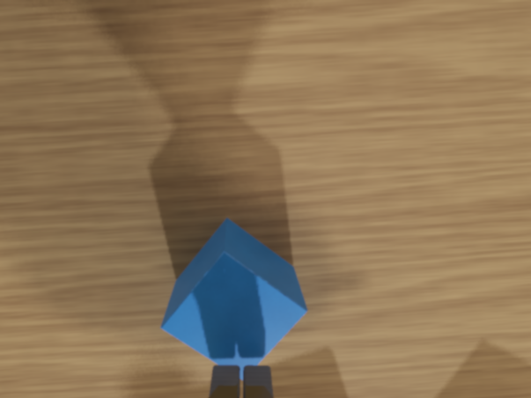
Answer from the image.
The spot at pixel (419, 210) lies ahead of the gripper tips, along the gripper axis, by 0.042 m.
Measured sideways from the fingers, the position of the cube at (234, 299) is 0.002 m left.
Reaching the spot at pixel (479, 255) means the fingers travel 0.104 m right, 0.028 m up and 0.044 m forward.
In the photo, the spot at pixel (285, 376) is found to the right of the gripper.
In this image, the spot at pixel (419, 210) sits on the gripper's right.
The gripper's remaining advance to be level with the spot at pixel (285, 376) is 0.045 m.
